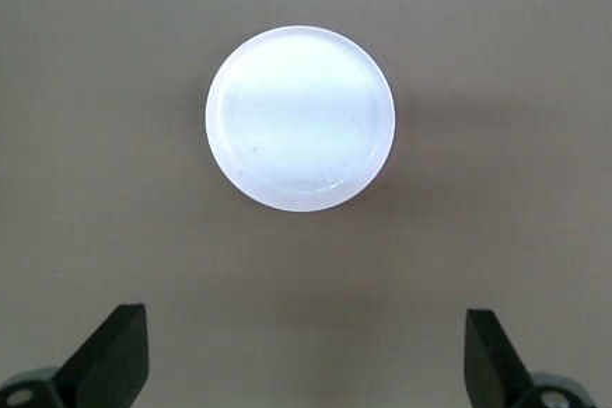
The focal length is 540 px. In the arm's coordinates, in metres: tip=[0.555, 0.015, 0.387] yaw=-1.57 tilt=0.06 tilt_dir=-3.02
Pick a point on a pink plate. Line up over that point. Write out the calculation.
Pink plate: pixel (298, 118)
Where the gripper would land: (328, 116)
Offset right in the image: about -0.029 m
Offset up in the image: about -0.002 m
Image right, in the arm's axes = (cos(yaw), sin(yaw)) = (cos(-1.57), sin(-1.57)) = (0.001, -1.000)
Image up, in the arm's axes = (-sin(yaw), cos(yaw)) = (1.000, 0.001)
Move = offset right * image right + offset up * image up = -0.029 * (0.001, -1.000) + (-0.002) * (1.000, 0.001) = (-0.002, 0.029) m
New position = tip + move = (0.555, 0.015) + (-0.002, 0.029) = (0.553, 0.044) m
Length of the move = sqrt((-0.002)^2 + 0.029^2) = 0.029 m
Lined up before the move (within 0.02 m)? 0.029 >= 0.02, so no
